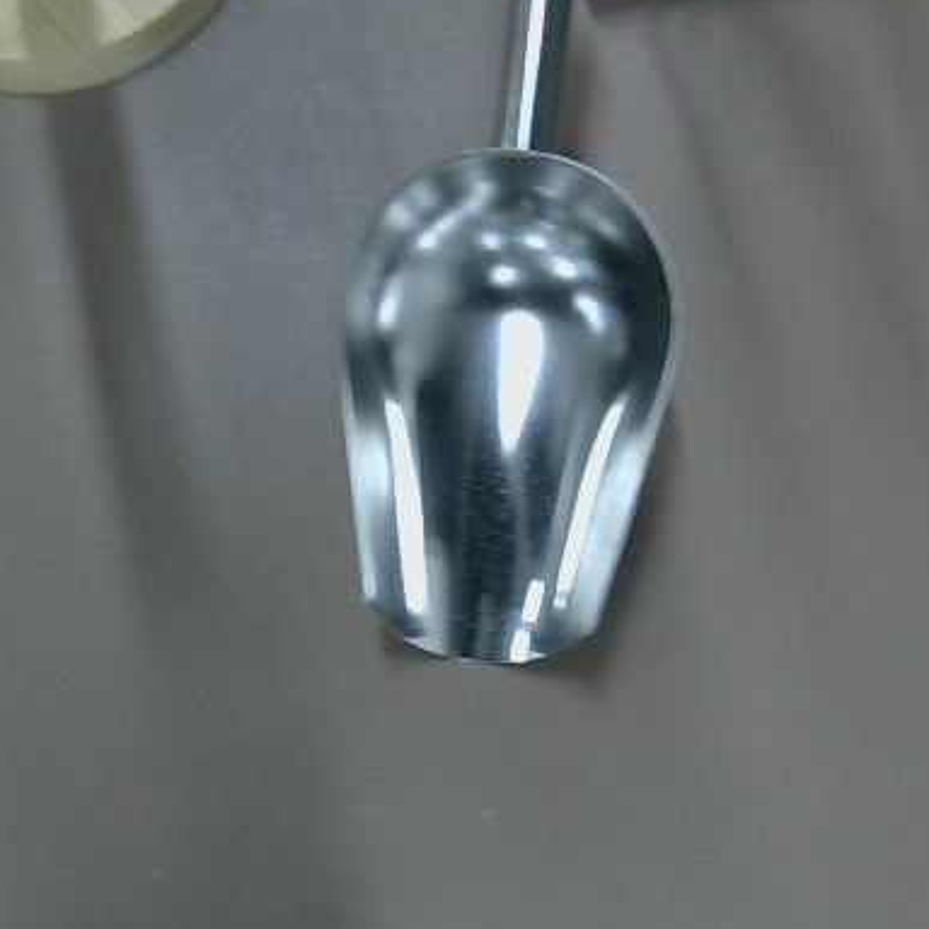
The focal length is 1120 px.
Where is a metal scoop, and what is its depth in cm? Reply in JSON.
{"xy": [511, 318], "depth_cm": 33.1}
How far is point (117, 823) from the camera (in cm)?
34.1
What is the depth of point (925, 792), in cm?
33.7
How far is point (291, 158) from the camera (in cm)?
37.1
